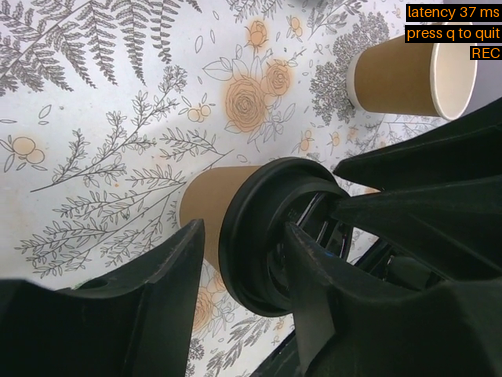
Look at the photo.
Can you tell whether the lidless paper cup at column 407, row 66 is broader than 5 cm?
Yes

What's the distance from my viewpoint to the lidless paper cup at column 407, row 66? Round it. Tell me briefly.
About 26 cm from the camera.

